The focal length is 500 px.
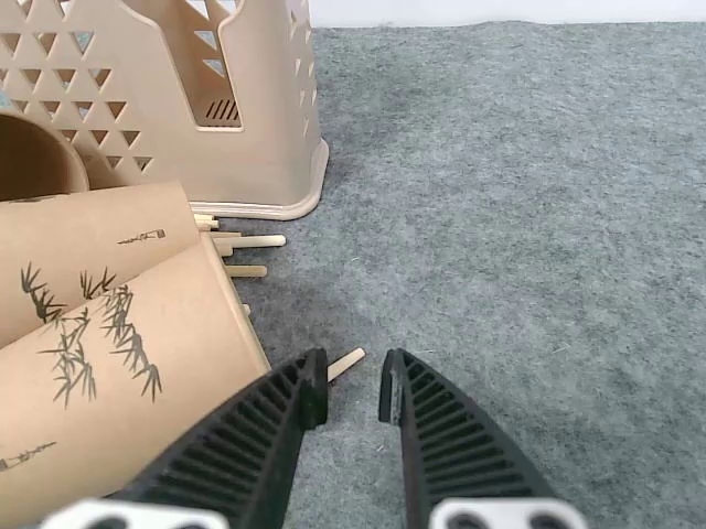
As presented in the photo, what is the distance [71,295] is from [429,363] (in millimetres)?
136

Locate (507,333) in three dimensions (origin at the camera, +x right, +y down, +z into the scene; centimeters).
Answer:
(6.3, 3.0, 21.9)

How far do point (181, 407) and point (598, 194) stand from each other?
0.236 metres

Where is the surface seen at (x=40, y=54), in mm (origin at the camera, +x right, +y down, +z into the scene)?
(-134, -87, 205)

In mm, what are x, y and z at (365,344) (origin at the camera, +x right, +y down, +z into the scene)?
(0, 35, 219)

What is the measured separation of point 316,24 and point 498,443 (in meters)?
0.418

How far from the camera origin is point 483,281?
0.238 m

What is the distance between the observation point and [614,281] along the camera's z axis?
0.769 ft

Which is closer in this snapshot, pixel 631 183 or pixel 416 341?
pixel 416 341

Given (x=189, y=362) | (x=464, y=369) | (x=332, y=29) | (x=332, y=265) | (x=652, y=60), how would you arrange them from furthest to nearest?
(x=332, y=29), (x=652, y=60), (x=332, y=265), (x=464, y=369), (x=189, y=362)

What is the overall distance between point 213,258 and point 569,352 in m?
0.150

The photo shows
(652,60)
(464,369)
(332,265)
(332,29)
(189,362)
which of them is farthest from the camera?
(332,29)

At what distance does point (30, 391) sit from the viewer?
137mm

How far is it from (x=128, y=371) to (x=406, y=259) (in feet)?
0.469

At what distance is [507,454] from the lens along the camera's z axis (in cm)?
8.8

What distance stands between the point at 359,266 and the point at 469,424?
0.155 m

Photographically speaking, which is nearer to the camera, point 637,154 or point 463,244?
point 463,244

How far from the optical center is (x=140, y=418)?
0.137 meters

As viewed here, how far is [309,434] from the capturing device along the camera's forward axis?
194 mm

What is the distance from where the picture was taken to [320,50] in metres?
0.392

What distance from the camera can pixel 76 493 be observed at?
0.138 m

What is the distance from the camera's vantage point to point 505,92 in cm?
34.0

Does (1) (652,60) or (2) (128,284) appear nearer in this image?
(2) (128,284)
